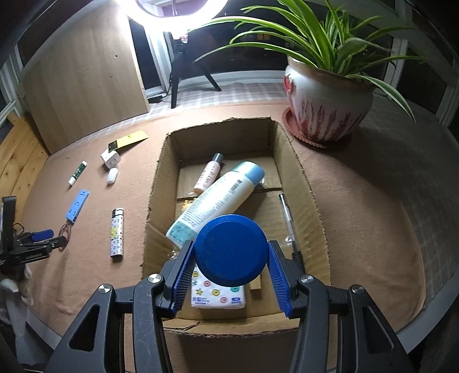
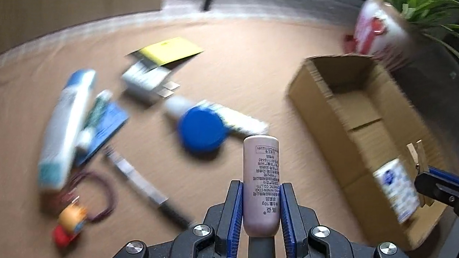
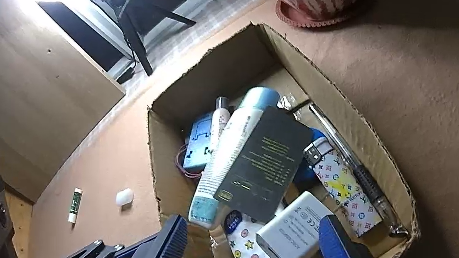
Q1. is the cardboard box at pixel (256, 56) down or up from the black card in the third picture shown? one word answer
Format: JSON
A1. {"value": "up"}

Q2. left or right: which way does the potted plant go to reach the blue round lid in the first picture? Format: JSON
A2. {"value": "left"}

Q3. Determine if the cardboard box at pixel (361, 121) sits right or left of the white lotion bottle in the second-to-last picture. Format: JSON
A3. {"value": "right"}

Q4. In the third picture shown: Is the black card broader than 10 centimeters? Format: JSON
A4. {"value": false}

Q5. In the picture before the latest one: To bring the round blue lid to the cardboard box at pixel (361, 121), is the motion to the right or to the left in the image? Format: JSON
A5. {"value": "right"}

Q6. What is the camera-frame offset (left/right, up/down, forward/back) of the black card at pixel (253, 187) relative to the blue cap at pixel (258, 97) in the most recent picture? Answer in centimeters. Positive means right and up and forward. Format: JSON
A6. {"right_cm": -0.5, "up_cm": -8.1, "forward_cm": -4.4}

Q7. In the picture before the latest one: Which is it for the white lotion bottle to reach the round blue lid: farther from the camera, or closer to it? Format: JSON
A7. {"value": "farther"}

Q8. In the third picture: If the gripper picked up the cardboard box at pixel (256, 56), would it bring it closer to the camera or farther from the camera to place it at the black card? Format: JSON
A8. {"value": "closer"}

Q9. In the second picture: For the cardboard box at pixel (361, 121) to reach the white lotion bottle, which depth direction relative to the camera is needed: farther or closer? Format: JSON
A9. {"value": "closer"}

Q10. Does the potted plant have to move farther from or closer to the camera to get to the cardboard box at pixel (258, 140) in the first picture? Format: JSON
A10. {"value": "farther"}

